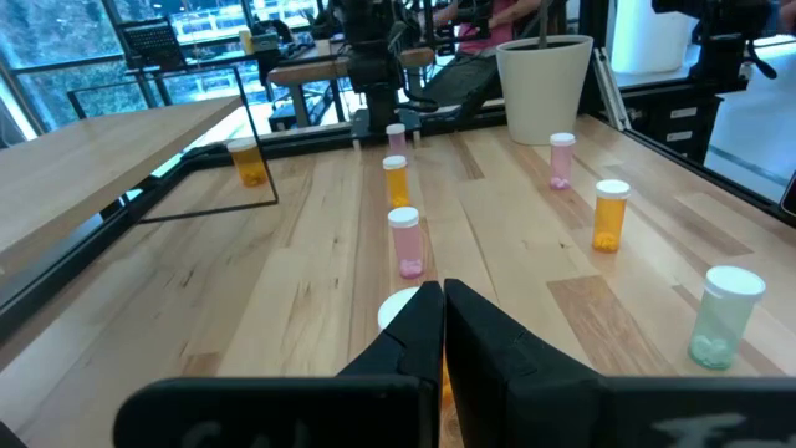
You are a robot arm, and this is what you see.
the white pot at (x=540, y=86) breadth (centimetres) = 11.2
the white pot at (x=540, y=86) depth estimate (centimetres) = 56.8
